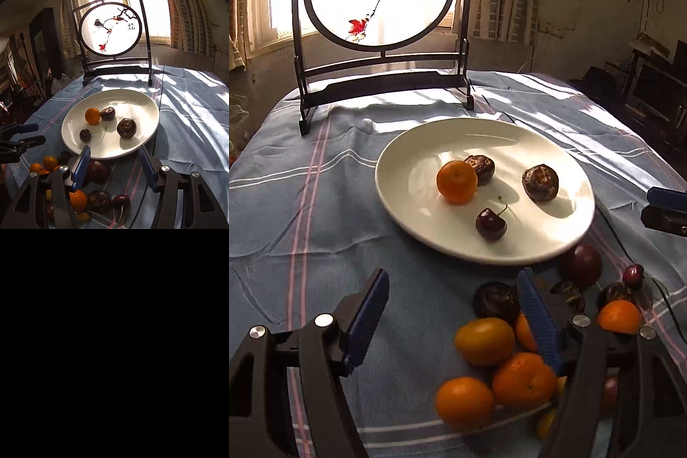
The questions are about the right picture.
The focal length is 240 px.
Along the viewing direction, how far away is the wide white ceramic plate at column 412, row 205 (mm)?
249 millimeters
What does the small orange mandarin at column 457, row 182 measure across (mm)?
45 millimeters
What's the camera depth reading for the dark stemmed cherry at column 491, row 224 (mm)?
221 millimeters
